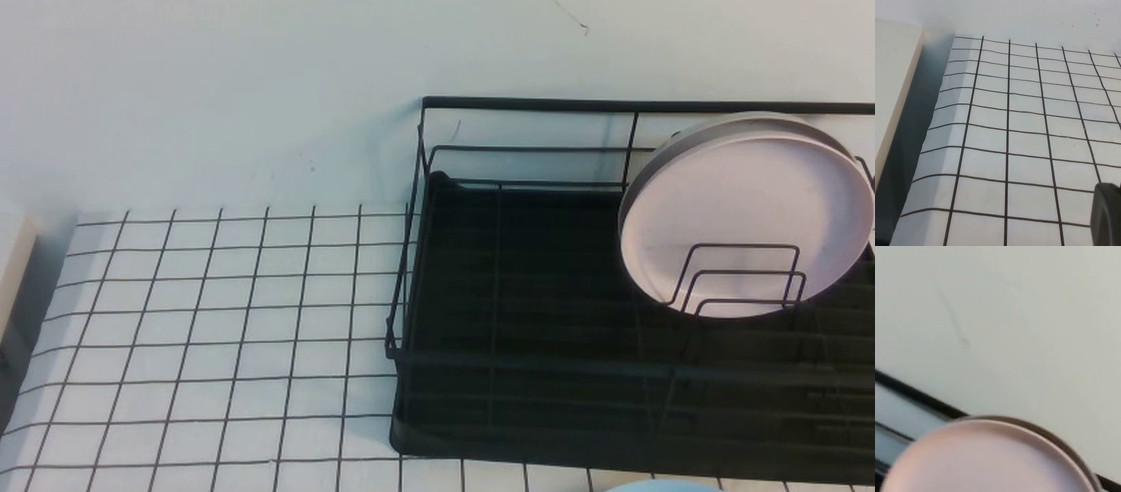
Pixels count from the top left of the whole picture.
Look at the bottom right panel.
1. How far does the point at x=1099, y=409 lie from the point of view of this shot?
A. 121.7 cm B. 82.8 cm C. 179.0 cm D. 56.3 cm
D. 56.3 cm
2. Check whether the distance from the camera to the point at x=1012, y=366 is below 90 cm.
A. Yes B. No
A. Yes
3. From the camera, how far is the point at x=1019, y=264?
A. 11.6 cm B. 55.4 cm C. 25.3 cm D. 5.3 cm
B. 55.4 cm
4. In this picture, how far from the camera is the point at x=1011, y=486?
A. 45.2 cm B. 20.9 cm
A. 45.2 cm
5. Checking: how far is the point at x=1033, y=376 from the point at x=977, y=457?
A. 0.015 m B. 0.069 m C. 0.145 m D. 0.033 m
C. 0.145 m
